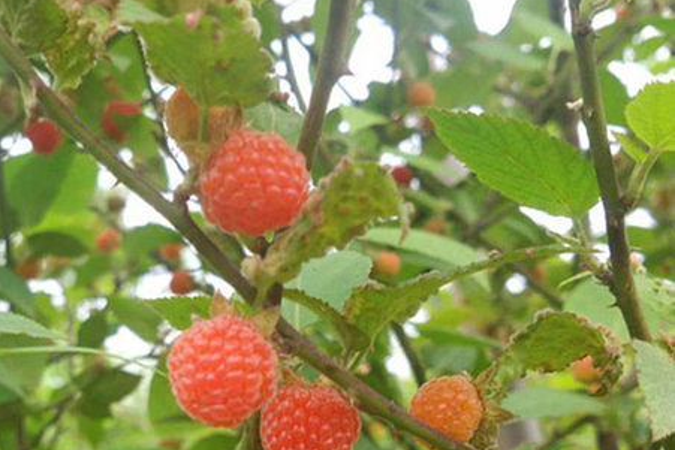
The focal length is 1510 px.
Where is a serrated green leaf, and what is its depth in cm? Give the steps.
Location: (520, 162)
Opposite edges: (428, 112), (596, 199)
Size in the image = sqrt((596 - 428)^2 + (199 - 112)^2) = 189 px
True size ≈ 3.2 cm
Depth = focal length * true size / size in the image = 1510 * 3.2 / 189 = 25.6 cm
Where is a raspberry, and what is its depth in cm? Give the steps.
Location: (222, 370)
Opposite edges: (204, 422), (240, 317)
Size in the image = sqrt((240 - 204)^2 + (422 - 317)^2) = 111 px
True size ≈ 1.5 cm
Depth = focal length * true size / size in the image = 1510 * 1.5 / 111 = 20.4 cm
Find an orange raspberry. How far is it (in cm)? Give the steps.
Location: (449, 407)
Opposite edges: (416, 392), (481, 419)
Size in the image = sqrt((481 - 416)^2 + (419 - 392)^2) = 70 px
True size ≈ 1.1 cm
Depth = focal length * true size / size in the image = 1510 * 1.1 / 70 = 23.7 cm
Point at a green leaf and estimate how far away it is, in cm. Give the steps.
Location: (419, 289)
Opposite edges: (346, 317), (562, 247)
Size in the image = sqrt((562 - 346)^2 + (317 - 247)^2) = 227 px
True size ≈ 3.4 cm
Depth = focal length * true size / size in the image = 1510 * 3.4 / 227 = 22.6 cm
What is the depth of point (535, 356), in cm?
23.6
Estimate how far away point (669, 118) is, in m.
0.245
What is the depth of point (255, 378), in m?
0.204
